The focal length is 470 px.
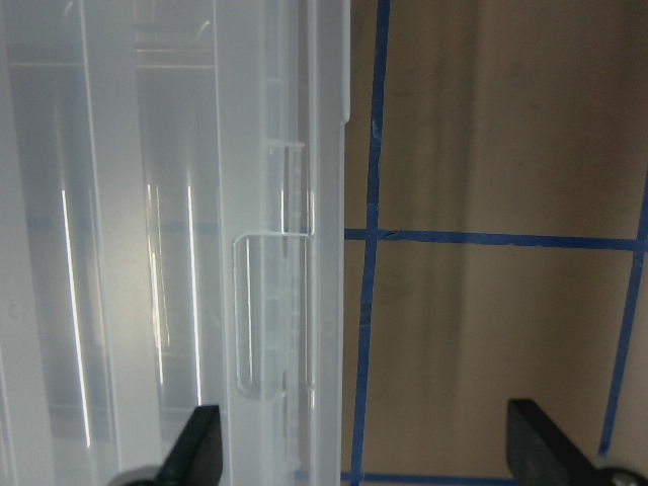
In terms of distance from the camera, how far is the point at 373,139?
39.6 cm

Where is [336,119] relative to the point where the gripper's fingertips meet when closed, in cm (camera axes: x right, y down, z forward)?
(-0.7, -11.9, 7.3)

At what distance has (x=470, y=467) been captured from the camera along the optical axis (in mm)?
455

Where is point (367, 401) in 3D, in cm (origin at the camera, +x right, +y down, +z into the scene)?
(3.8, 14.9, 44.2)

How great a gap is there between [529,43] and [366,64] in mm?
133

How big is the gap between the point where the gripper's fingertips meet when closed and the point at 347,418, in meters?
0.307

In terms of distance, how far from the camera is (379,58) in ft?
1.256

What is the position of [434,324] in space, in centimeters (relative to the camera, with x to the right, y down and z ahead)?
(9.9, 7.4, 42.7)

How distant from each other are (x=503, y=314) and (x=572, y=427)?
0.135 m

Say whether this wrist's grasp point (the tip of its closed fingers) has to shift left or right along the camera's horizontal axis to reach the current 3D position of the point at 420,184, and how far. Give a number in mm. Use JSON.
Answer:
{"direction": "right", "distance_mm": 69}

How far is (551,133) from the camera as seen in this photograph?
1.291 feet

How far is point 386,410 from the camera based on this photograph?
44.4 cm

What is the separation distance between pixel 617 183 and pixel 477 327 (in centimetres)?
17.1

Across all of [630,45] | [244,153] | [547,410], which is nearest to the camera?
[244,153]

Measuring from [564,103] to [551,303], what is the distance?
17.3 centimetres

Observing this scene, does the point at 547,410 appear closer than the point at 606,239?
No

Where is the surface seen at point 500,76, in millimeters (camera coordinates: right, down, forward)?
(143, -136, 385)

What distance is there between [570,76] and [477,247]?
158 millimetres

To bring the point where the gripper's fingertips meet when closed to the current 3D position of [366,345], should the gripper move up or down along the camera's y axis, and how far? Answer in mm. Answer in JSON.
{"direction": "down", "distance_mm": 36}

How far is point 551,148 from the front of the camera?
0.396m

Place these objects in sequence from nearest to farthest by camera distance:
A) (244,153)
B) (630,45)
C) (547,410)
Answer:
(244,153)
(630,45)
(547,410)

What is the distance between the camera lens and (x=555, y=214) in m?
0.407

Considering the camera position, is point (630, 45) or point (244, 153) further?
point (630, 45)

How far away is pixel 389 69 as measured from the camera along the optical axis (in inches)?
15.14

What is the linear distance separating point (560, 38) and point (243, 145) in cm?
28.5

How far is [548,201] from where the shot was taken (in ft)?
1.328

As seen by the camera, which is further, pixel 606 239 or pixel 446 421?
pixel 446 421
